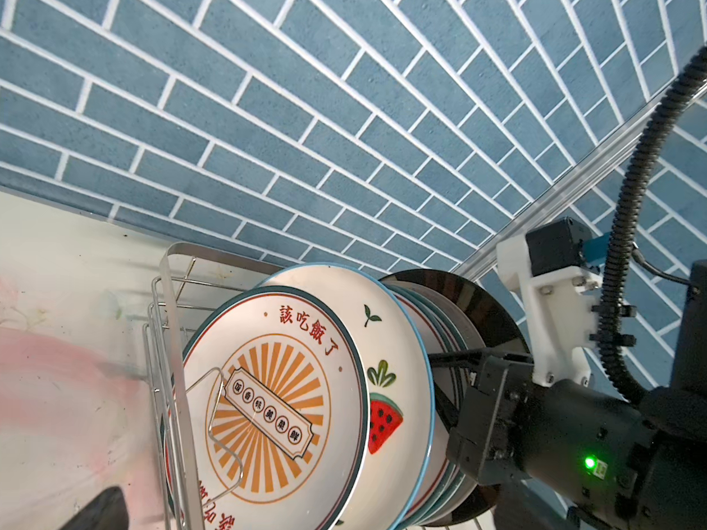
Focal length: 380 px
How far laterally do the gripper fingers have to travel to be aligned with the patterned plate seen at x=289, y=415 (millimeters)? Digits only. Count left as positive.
13
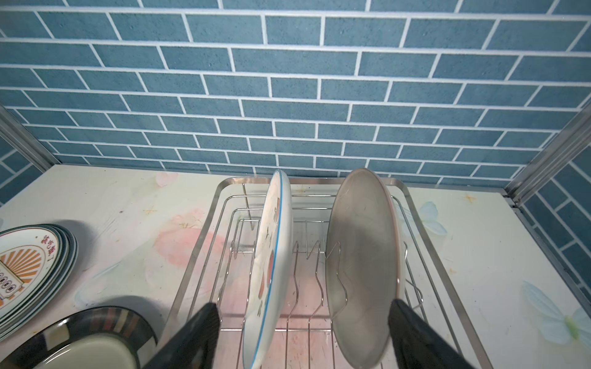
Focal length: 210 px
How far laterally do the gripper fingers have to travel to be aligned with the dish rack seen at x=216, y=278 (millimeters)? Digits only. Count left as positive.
140
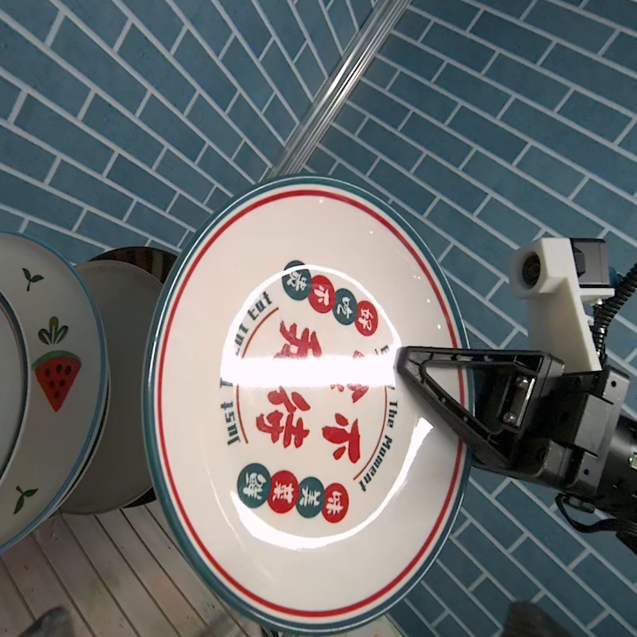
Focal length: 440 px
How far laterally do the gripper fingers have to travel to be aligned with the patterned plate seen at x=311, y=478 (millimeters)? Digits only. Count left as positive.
-14
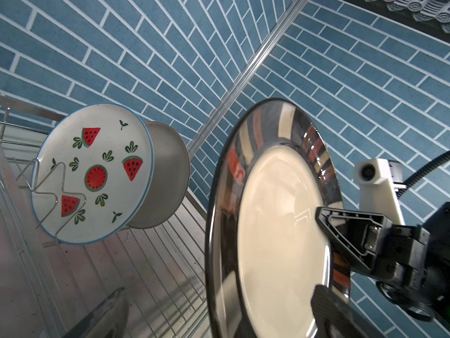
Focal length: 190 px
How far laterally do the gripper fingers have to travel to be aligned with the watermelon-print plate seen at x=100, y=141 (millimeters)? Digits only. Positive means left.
190
